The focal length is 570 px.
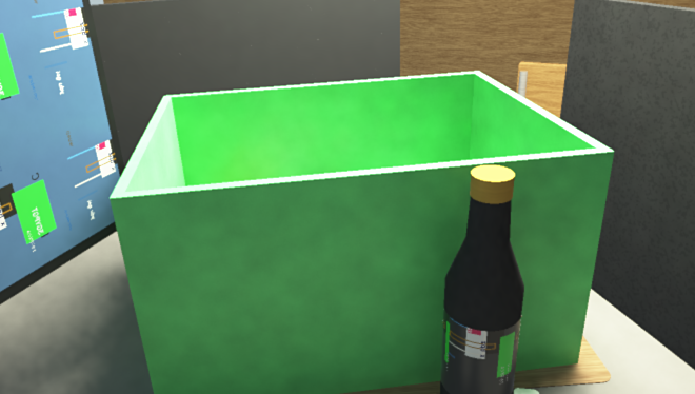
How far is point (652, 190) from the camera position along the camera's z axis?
3.080ft

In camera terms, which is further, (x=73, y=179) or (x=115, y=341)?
(x=115, y=341)

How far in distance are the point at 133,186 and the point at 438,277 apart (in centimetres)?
26.8

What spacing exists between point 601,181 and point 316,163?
0.368 meters

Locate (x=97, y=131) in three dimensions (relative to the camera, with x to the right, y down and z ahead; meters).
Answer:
(-0.239, -0.063, 0.532)

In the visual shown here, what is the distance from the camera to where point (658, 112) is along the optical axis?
0.900 metres

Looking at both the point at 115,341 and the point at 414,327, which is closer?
the point at 414,327

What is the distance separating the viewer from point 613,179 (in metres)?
1.017

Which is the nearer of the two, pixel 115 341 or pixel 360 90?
pixel 115 341

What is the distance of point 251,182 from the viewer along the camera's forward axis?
1.432 feet

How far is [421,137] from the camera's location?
755 mm

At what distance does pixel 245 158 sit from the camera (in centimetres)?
72.8

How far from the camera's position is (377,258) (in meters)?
0.478

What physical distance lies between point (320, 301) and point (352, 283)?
0.103ft

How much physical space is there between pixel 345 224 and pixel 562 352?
0.260m

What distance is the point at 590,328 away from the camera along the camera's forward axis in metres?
0.613

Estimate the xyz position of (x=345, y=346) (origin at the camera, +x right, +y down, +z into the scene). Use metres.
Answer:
(-0.002, 0.133, 0.512)

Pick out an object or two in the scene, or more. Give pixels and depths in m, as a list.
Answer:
- bottle (482, 315): 0.428 m
